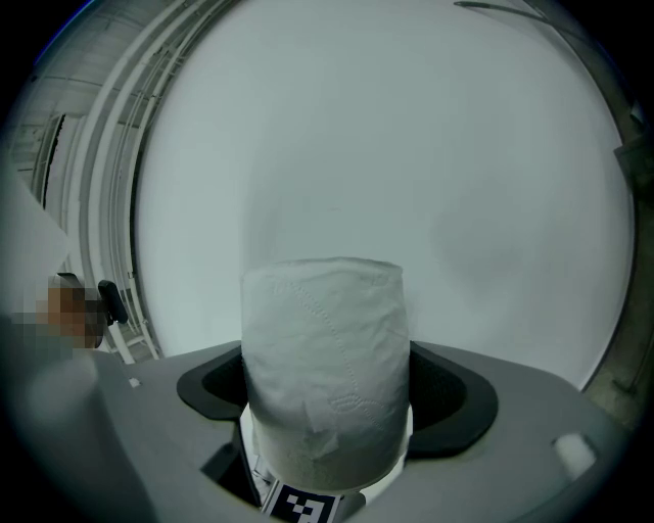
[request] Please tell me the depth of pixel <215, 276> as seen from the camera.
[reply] 10.1 inches
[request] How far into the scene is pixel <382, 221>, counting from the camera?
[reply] 6.9 inches
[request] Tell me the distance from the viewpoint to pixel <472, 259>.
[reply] 6.3 inches
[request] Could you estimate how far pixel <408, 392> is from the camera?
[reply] 2.4 inches
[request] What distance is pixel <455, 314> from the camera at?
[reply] 7.2 inches
